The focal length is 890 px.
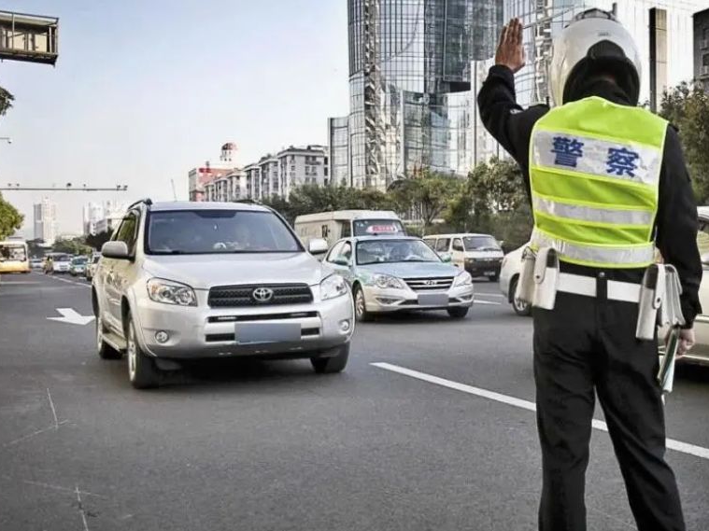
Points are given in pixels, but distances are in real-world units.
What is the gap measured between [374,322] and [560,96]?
35.9ft

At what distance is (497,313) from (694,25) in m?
58.7

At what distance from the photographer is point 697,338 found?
278 inches

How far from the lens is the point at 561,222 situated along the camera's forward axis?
280 cm

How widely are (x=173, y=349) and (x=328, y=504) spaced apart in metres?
3.38

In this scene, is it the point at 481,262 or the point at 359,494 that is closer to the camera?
the point at 359,494

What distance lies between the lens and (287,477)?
15.3 ft

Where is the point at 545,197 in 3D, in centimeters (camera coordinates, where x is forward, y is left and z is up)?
(286, -62, 22)

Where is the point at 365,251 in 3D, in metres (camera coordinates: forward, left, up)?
(14.69, -0.19, 0.23)

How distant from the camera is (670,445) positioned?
5.22 metres

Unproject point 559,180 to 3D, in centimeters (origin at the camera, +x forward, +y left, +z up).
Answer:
(282, -65, 27)

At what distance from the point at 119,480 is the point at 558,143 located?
305 centimetres

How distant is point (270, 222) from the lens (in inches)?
351

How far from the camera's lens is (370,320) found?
46.4 feet

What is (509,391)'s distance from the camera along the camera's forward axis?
718 centimetres

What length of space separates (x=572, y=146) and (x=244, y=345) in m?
4.91

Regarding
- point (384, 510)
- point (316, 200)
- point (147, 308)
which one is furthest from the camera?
point (316, 200)

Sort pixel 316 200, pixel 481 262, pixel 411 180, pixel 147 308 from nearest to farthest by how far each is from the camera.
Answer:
pixel 147 308 → pixel 481 262 → pixel 411 180 → pixel 316 200

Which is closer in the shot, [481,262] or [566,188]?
[566,188]

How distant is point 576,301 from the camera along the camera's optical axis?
271 cm

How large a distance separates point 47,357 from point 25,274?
62.4 m

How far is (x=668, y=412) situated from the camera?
20.5ft

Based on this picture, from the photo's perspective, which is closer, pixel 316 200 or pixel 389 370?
pixel 389 370
